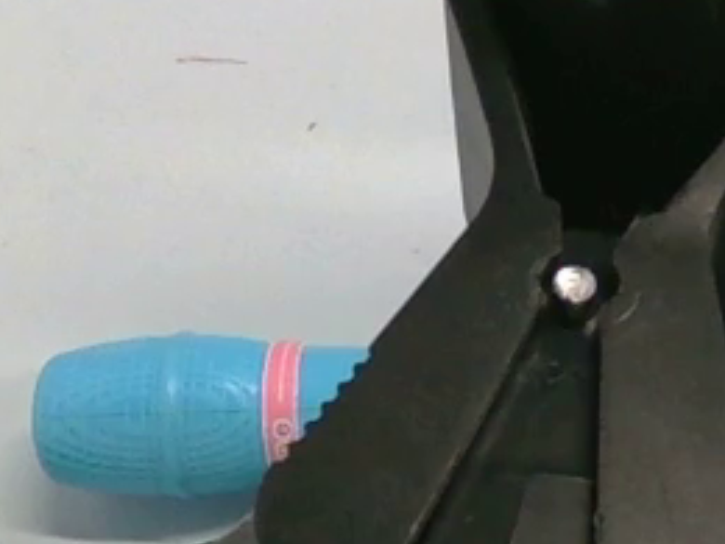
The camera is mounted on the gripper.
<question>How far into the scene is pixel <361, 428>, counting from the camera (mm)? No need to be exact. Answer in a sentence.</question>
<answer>The estimated depth of pixel <361, 428> from the camera is 93 mm.</answer>
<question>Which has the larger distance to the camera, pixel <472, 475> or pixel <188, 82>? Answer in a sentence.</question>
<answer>Ranking pixel <472, 475> and pixel <188, 82> by depth, the farther comes out as pixel <188, 82>.</answer>
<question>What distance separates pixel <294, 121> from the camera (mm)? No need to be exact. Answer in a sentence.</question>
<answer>From where the picture was taken, pixel <294, 121> is about 427 mm away.</answer>
